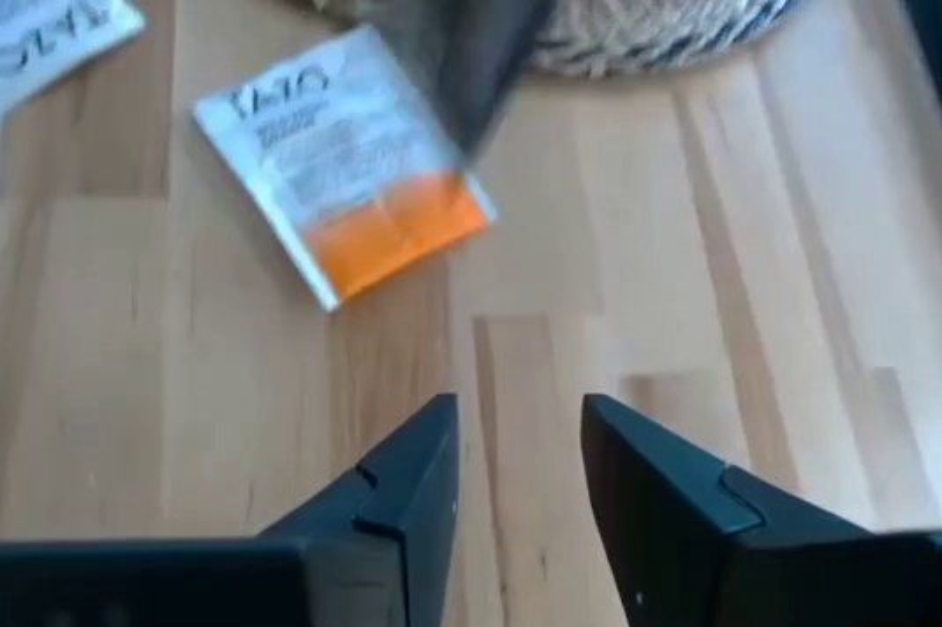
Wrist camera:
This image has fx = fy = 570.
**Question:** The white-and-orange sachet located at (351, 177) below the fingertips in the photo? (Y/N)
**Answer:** N

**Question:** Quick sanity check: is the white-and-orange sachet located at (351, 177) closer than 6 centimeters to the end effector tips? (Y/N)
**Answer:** N

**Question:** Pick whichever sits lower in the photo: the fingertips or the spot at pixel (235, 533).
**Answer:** the spot at pixel (235, 533)

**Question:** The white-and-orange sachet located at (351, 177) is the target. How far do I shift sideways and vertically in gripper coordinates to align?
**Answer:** left: 4.9 centimeters and up: 3.5 centimeters

